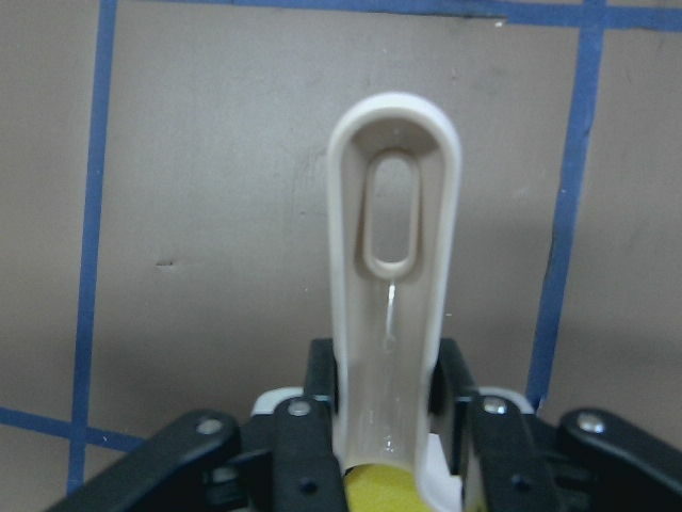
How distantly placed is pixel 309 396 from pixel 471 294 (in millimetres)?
141

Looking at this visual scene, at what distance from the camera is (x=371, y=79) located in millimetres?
243

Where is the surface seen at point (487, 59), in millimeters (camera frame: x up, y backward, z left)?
(92, -231, -66)

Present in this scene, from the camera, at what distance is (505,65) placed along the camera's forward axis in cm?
22.9

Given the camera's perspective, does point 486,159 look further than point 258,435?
Yes

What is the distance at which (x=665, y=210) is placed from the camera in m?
0.22

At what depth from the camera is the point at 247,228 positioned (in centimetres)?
25.6

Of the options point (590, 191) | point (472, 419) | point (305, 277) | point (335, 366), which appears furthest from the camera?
point (305, 277)

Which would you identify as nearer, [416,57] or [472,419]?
[472,419]

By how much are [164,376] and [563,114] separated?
23.9cm

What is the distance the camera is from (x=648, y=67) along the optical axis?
0.715 feet

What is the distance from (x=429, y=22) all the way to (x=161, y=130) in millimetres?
149

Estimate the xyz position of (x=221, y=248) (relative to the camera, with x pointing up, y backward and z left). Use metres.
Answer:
(0.003, -0.259, 0.065)

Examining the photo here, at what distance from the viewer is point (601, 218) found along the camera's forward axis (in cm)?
22.3

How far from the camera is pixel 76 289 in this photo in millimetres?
275

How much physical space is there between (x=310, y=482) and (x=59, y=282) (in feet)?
0.82

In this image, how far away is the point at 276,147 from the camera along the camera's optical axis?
0.830 feet

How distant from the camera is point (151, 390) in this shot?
0.27 meters

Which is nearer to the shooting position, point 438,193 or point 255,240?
point 438,193

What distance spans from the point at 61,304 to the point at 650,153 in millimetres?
310

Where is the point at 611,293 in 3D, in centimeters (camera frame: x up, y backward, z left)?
(-1.8, -22.3, -12.0)

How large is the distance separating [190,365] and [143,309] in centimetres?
4.0

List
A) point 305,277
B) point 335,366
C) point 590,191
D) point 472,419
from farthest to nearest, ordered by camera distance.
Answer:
point 305,277, point 590,191, point 335,366, point 472,419
